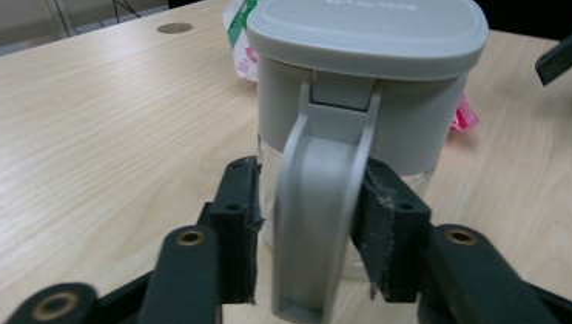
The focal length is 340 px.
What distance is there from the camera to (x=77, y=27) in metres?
1.405

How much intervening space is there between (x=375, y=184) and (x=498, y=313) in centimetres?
3.9

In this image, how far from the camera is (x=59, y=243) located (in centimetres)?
17.3

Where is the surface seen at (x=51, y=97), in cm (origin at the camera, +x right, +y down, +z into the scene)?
(-21.3, -5.8, 29.6)

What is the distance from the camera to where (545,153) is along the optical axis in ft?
0.799

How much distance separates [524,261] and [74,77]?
1.290 ft

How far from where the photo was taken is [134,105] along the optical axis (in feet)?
0.942

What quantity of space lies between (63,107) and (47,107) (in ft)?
0.049

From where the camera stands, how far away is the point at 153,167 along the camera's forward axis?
223 millimetres

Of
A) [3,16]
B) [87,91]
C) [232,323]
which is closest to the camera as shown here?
[232,323]

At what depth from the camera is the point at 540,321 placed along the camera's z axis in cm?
4.9

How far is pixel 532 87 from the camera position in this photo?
1.077 ft

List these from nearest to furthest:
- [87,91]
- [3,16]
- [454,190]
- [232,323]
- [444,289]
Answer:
[444,289]
[232,323]
[454,190]
[87,91]
[3,16]

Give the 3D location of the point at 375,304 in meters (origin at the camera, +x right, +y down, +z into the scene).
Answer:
(0.040, 0.064, 0.151)

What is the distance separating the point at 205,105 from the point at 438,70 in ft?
0.773

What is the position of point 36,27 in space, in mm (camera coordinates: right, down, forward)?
(-998, -539, 1296)

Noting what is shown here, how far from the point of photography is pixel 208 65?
356mm

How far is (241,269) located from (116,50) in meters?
0.401

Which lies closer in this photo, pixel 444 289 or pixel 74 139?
pixel 444 289

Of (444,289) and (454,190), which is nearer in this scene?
(444,289)

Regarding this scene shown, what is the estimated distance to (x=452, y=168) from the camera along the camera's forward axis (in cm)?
22.7

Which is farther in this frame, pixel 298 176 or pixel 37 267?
pixel 37 267

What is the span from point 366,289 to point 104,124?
230mm
